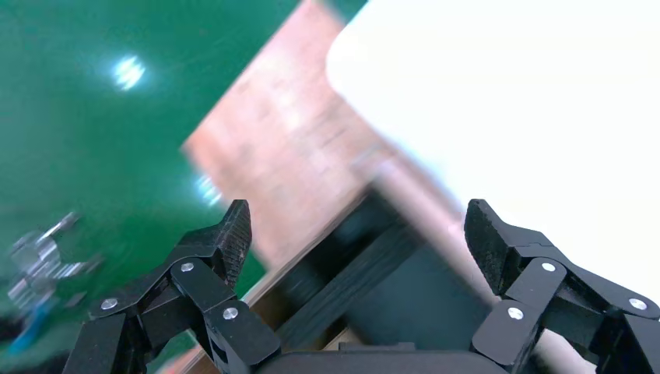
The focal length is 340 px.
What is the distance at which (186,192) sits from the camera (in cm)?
52.6

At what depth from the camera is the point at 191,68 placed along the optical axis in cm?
49.4

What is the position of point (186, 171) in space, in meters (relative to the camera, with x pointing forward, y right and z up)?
(0.521, -0.223, 0.030)

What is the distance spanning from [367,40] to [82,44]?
453 millimetres

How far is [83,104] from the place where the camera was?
1.782 ft

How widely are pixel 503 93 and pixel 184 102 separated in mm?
434

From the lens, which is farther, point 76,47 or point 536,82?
point 76,47

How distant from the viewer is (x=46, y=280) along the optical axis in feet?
2.006

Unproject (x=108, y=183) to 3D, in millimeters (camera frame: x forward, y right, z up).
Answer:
(555, -367, 13)

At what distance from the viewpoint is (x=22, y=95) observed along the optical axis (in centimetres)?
56.4

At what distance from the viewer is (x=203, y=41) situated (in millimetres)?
484

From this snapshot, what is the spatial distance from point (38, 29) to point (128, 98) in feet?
0.624

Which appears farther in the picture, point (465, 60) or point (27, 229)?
point (27, 229)

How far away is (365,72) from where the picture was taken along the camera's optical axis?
0.422 m

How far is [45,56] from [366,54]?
1.723 ft

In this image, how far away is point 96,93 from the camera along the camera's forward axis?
1.757 ft

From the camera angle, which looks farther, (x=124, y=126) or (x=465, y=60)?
(x=124, y=126)

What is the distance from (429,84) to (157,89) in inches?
15.60

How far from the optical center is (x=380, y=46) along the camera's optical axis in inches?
16.21

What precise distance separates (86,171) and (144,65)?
0.209 meters

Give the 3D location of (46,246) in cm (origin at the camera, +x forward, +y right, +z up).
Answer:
(60.2, -51.1, -10.0)
